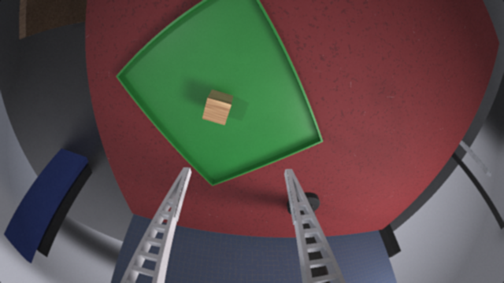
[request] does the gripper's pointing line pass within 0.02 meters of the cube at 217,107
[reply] no
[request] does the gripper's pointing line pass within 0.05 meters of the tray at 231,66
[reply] yes
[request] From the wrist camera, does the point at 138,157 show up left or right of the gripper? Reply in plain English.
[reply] Left.
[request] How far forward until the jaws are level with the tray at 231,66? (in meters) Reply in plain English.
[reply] About 0.181 meters along the axis.
